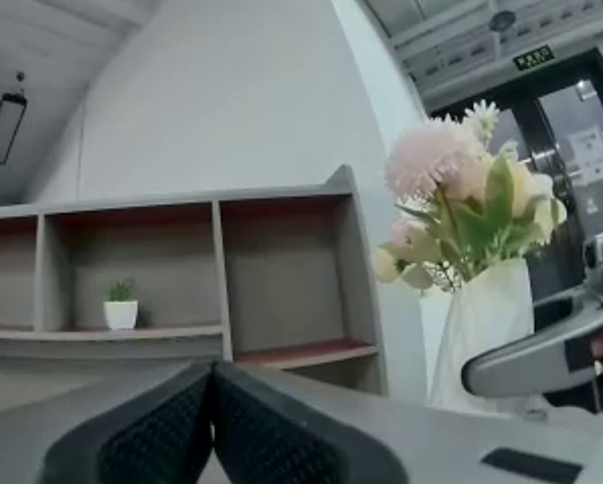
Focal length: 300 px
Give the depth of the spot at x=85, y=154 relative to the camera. 1656 millimeters
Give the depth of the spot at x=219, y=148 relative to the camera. 937 millimeters
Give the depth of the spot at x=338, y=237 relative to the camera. 637 millimeters
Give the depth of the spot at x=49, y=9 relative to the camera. 1118 millimeters
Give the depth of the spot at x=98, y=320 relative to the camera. 498 millimeters
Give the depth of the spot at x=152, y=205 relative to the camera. 452 millimeters
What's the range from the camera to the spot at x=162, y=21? 1267 millimeters
